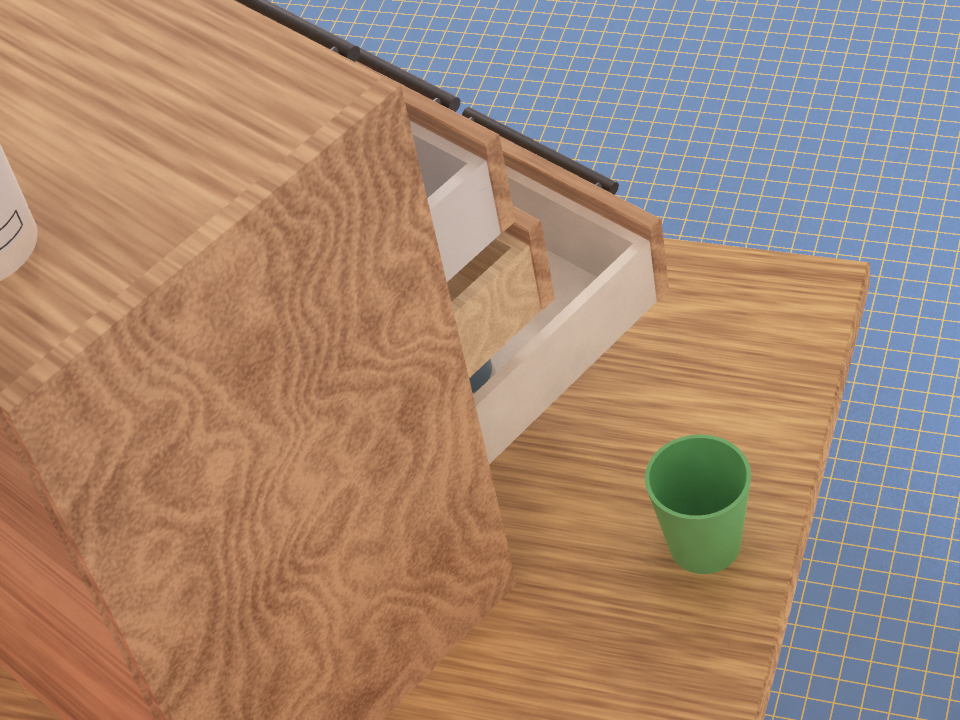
### Depth estimate for the cup located at (x=700, y=490), please.
[1] 1.39 meters [2] 2.50 meters
1

### Depth estimate for the point at (x=752, y=695), please.
[1] 0.29 meters [2] 1.31 meters [3] 0.61 meters
2

### Depth estimate for the point at (x=286, y=1), please.
[1] 10.16 meters [2] 5.55 meters [3] 3.03 meters [4] 18.60 meters
3

